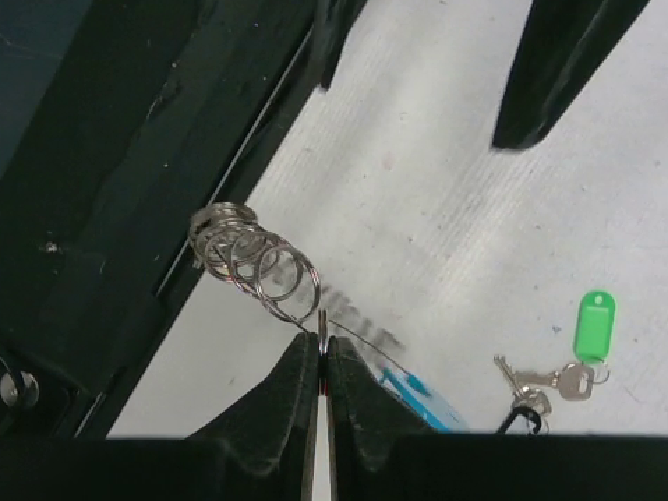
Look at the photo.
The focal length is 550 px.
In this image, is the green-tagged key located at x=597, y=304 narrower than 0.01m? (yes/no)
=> no
